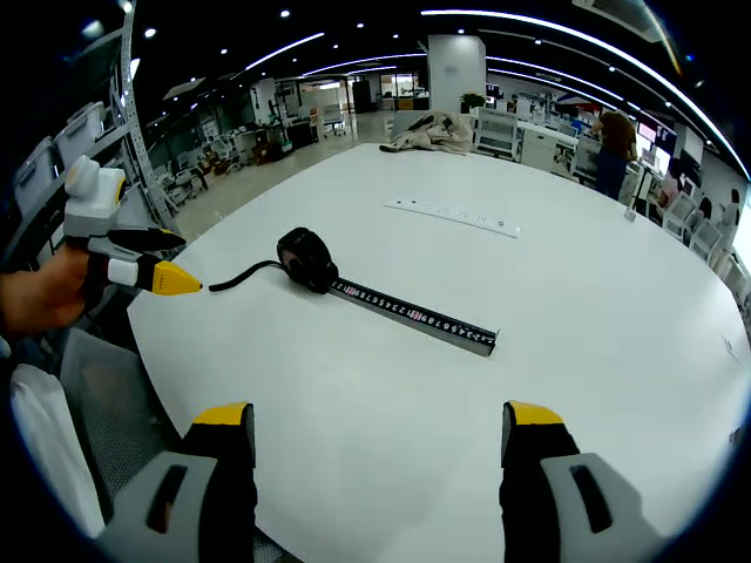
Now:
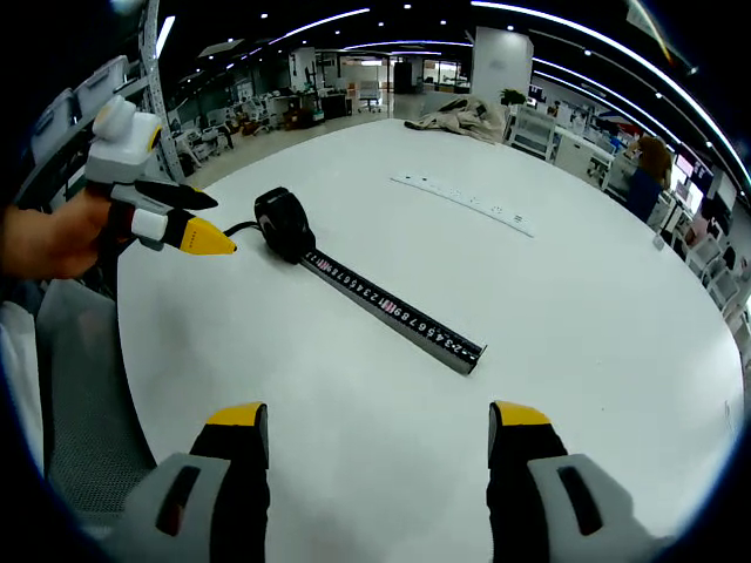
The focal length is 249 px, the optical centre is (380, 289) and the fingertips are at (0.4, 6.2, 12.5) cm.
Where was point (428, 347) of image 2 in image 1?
[455, 341]
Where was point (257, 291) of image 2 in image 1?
[293, 321]
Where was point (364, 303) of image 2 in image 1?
[394, 316]
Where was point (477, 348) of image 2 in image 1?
[492, 334]
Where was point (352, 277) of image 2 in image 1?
[379, 297]
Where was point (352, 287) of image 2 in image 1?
[381, 305]
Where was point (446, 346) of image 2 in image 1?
[468, 337]
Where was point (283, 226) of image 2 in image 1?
[308, 262]
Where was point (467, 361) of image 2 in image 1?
[487, 345]
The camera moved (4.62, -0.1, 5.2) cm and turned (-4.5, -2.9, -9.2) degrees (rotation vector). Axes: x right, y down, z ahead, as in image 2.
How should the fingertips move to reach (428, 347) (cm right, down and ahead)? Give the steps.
Same point in image 1: (455, 341)
Lens distortion: small
Without the rotation = (455, 341) rotated by (4.5, 2.9, 9.2) degrees = (460, 334)
Shift in x = 460 - 428 = 32 px
Pixels from centre = 460 - 380 = 80 px
Depth = (focal length * move right - pixels from centre * move ahead) / shift = (249 * 4.62 - 80 * 5.2) / 32 = (1150.38 - 416) / 32 = 734.38 / 32 = 22.9 cm
Right of the camera ~ 4.6 cm
Down from the camera ~ 5.5 cm
From the fingertips = (right, down, depth) - fingertips = (4.6, 5.5, 22.9) - (0.4, 6.2, 12.5) = (4.2, -0.7, 10.4) cm
Would the fingertips close on that exact spot? no
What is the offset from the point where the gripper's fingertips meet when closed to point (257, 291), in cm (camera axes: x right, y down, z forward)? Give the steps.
Same point in image 1: (293, 321)
Lens distortion: too large to triangulate
Depth by eye ~ 27.7 cm
Right of the camera ~ -14.9 cm
Down from the camera ~ 0.2 cm
From the fingertips = (right, down, depth) - fingertips = (-14.9, 0.2, 27.7) - (0.4, 6.2, 12.5) = (-15.3, -6.0, 15.2) cm
Would the fingertips close on that exact spot? no
